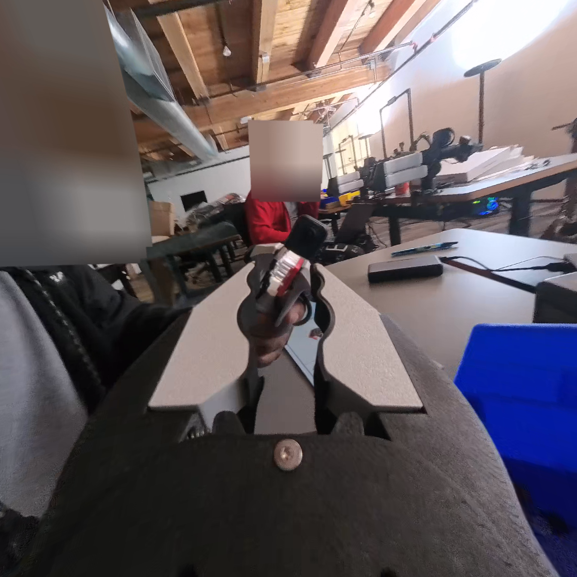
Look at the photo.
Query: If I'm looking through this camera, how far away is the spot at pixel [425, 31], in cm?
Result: 416 cm
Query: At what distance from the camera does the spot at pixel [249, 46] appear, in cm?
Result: 409 cm
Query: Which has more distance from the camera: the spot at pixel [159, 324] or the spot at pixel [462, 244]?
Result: the spot at pixel [462, 244]
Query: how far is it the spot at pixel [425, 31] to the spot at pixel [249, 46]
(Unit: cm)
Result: 303 cm
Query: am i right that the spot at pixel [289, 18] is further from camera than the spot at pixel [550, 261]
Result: yes
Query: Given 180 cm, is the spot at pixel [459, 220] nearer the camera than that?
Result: no
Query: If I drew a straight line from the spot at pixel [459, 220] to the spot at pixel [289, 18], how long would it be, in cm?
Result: 405 cm
